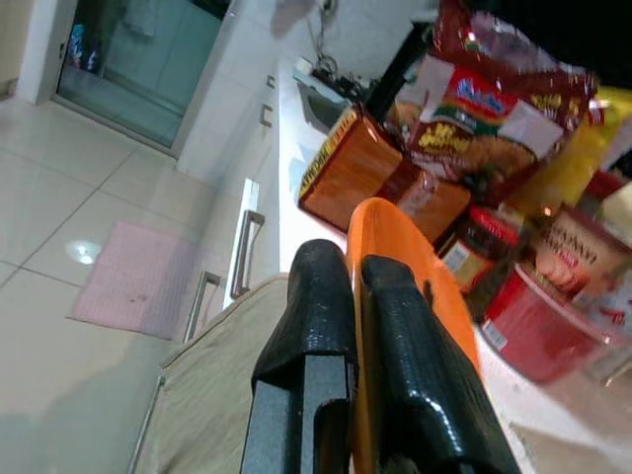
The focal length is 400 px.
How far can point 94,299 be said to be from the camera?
1.124m

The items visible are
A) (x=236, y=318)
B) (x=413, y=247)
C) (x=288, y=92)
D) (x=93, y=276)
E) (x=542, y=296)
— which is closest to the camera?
(x=413, y=247)

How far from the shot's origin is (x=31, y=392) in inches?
34.18

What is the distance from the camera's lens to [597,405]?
1.546 feet

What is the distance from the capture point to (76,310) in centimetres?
107.1

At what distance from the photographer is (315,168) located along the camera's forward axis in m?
0.452

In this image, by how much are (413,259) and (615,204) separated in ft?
1.439

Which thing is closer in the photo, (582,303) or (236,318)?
(236,318)

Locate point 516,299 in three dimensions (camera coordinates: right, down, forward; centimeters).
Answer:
(21.1, 6.6, 42.2)

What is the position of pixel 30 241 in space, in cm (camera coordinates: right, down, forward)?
(-85.3, 1.1, 116.7)

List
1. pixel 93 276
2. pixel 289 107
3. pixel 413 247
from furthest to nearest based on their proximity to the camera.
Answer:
pixel 93 276 > pixel 289 107 > pixel 413 247

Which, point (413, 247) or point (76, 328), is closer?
point (413, 247)

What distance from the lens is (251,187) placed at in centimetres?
82.8

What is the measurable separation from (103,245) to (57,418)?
1.932 ft

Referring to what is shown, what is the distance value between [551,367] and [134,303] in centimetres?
110.7

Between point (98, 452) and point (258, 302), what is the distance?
30.95 inches

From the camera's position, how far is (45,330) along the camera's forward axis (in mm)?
987

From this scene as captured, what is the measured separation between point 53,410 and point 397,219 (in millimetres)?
987

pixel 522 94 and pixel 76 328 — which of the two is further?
pixel 76 328

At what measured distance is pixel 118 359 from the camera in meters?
1.021

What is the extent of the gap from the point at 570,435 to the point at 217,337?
34.4 centimetres

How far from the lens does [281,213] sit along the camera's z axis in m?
0.429

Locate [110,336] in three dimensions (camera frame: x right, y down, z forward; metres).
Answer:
(-0.560, 0.265, 1.062)
